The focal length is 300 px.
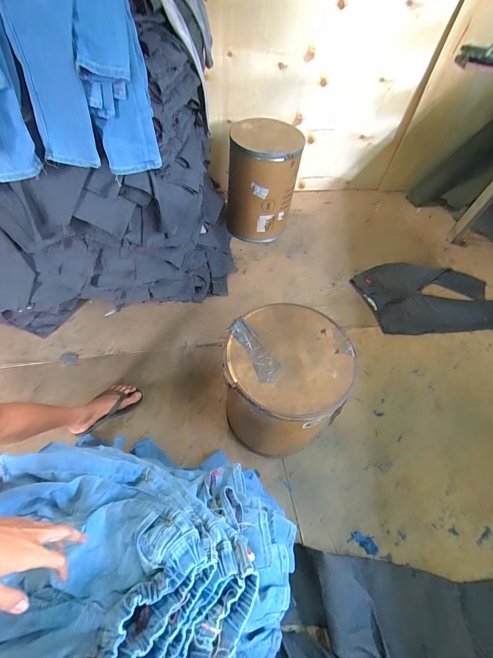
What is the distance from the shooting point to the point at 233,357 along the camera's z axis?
2.618 ft

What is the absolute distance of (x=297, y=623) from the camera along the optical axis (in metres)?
0.785

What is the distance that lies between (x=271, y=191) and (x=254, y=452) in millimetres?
1128

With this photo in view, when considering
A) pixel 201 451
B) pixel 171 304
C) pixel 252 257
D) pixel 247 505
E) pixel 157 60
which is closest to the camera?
pixel 247 505

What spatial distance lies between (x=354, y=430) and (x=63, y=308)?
122.7cm

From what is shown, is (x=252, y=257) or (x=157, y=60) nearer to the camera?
(x=157, y=60)

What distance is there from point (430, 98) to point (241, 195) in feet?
4.064

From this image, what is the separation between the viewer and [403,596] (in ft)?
2.708

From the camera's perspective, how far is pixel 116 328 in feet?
4.235

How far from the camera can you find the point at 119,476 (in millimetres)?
589

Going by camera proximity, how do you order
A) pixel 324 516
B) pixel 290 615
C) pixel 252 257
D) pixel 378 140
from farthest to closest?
pixel 378 140, pixel 252 257, pixel 324 516, pixel 290 615

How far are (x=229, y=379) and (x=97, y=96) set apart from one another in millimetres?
669

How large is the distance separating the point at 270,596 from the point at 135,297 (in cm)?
107.8

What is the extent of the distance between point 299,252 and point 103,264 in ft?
3.253

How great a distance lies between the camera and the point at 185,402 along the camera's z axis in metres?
1.126

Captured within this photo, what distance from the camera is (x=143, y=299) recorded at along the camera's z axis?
1296mm

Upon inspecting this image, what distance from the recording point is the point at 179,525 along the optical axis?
0.489 metres

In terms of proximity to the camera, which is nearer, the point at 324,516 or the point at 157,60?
the point at 157,60

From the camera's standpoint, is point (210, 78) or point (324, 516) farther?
point (210, 78)

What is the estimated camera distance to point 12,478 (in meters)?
0.600

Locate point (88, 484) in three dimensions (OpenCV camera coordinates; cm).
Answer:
(-29.7, 29.2, 57.0)

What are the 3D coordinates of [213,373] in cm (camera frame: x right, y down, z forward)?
(-13.0, 17.3, 119.4)

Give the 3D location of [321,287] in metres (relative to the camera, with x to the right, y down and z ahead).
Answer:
(0.370, -0.204, 1.496)
